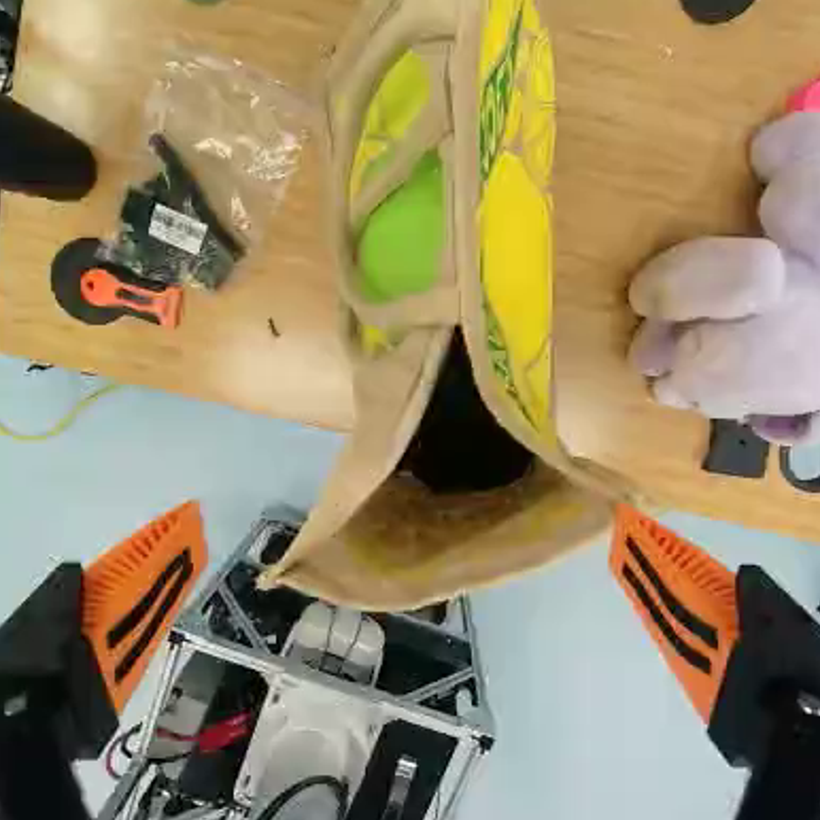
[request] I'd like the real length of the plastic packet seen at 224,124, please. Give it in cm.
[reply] 23.3
